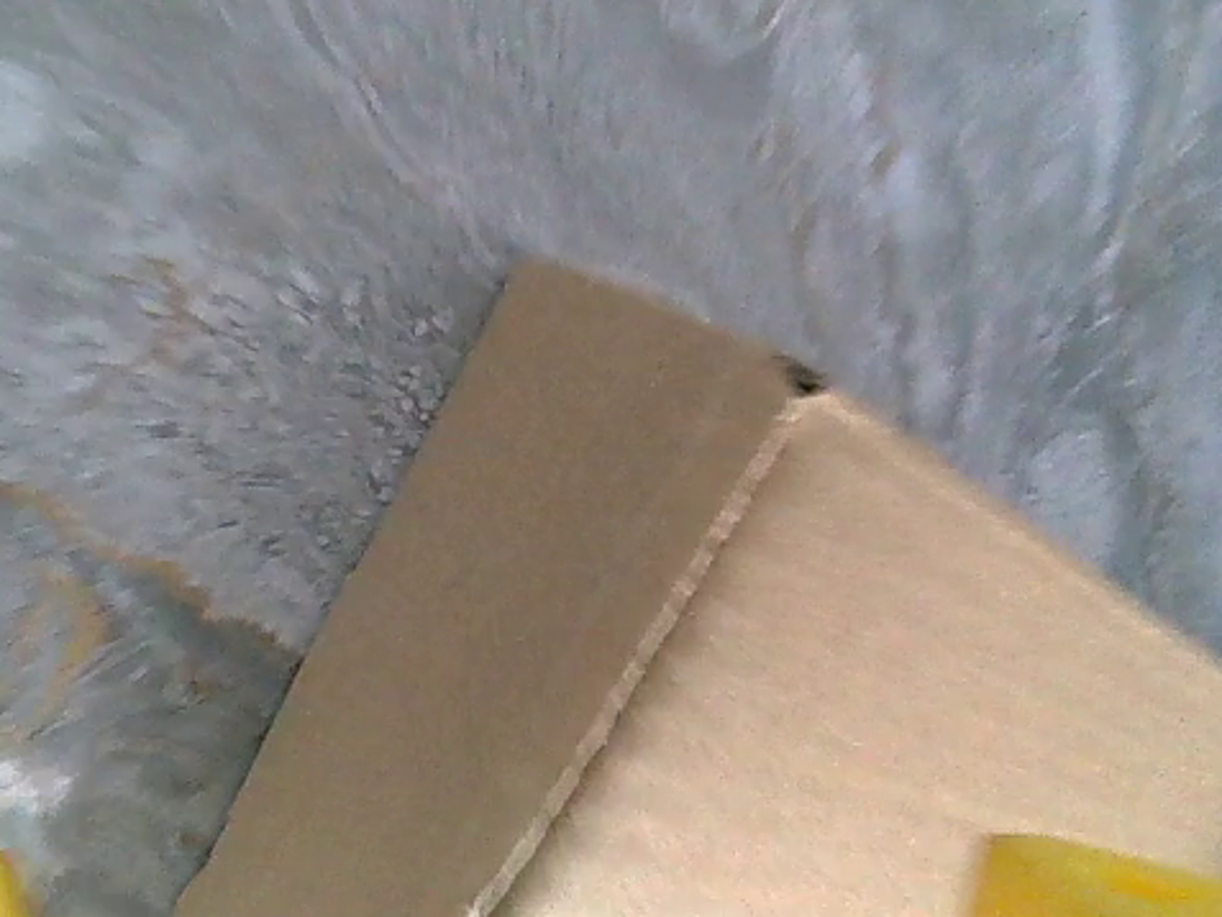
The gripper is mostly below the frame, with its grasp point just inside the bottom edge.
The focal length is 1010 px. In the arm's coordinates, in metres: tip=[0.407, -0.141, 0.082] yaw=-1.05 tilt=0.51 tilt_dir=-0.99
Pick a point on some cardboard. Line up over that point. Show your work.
Cardboard: at (892, 680)
Going straight down, the gripper lands at: (278, 617)
Offset right in the picture ≈ 0.062 m
Offset up in the picture ≈ 0.000 m
Picture right, in the arm's axes = (cos(yaw), sin(yaw)) = (cos(-1.05), sin(-1.05)) = (0.498, -0.867)
Picture up, in the arm's axes = (-sin(yaw), cos(yaw)) = (0.867, 0.498)
Move = offset right · picture right + offset up · picture up = 0.062 · (0.498, -0.867) + 0.000 · (0.867, 0.498) = (0.031, -0.054) m
Target = tip + move = (0.407, -0.141) + (0.031, -0.054) = (0.438, -0.195) m
Length of the move = √(0.031² + (-0.054)²) = 0.062 m
Already lined up (within 0.02 m)? 0.062 ≥ 0.02, so no
